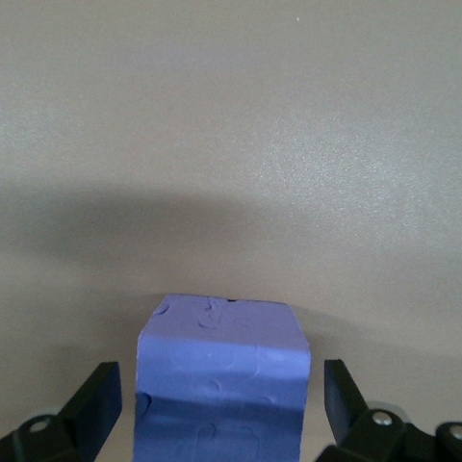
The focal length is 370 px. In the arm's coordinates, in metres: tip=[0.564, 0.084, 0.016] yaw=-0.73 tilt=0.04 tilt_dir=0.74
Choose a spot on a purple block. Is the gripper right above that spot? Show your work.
Purple block: pixel (222, 380)
Spot straight below the gripper: (223, 368)
Offset right in the image ≈ 0.002 m
Offset up in the image ≈ 0.014 m, after correcting for the viewing angle (in raw pixels, the point is below the landing spot)
Image right, in the arm's axes = (cos(yaw), sin(yaw)) = (cos(-0.73), sin(-0.73)) = (0.745, -0.667)
Image up, in the arm's axes = (-sin(yaw), cos(yaw)) = (0.667, 0.745)
Move = offset right × image right + offset up × image up = 0.002 × (0.745, -0.667) + 0.014 × (0.667, 0.745) = (0.011, 0.009) m
New position = tip + move = (0.564, 0.084) + (0.011, 0.009) = (0.575, 0.093) m
Length of the move = √(0.011² + 0.009²) = 0.014 m
Lined up (within 0.02 m)? 0.014 < 0.02, so yes
